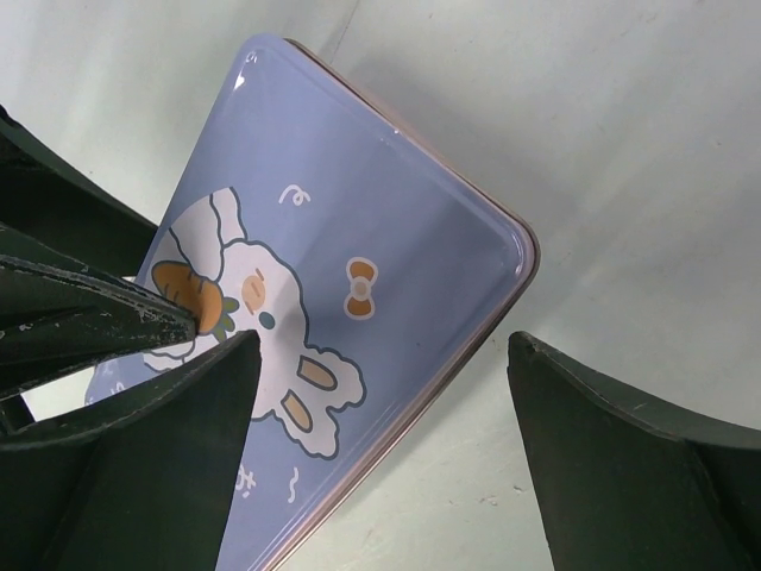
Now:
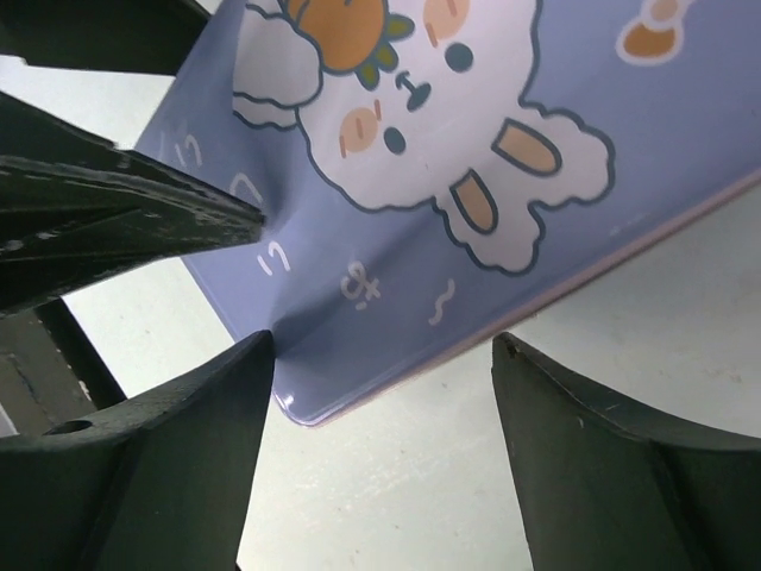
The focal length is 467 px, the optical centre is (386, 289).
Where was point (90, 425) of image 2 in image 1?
on the gripper
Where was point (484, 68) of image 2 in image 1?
[281, 325]
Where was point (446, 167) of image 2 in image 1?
[275, 389]
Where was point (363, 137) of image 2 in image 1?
hidden
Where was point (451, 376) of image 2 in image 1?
[361, 523]
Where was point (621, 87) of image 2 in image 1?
[354, 332]
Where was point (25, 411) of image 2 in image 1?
out of view
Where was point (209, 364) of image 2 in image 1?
on the gripper
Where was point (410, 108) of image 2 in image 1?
hidden
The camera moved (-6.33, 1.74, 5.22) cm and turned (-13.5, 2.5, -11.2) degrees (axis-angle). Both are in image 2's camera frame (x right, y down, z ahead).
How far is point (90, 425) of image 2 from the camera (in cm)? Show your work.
Same point in image 1: it moves with the camera, so can't triangulate
Depth by eye ≈ 7.8 cm
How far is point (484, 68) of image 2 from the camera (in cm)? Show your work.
Same point in image 1: (281, 325)
Lens distortion: small
Without the rotation = (281, 325) rotated by (13.5, -2.5, 11.2) degrees = (263, 191)
Parallax in x = 263 - 484 = -221 px
Pixels from centre = 263 - 386 = -123 px
Depth = (focal length × move right - pixels from centre × move ahead) / parallax = (467 × (-6.33) - (-123) × 5.22) / (-221) = (-2956.11 - (-642.06)) / (-221) = -2314.05 / (-221) = 10.5 cm
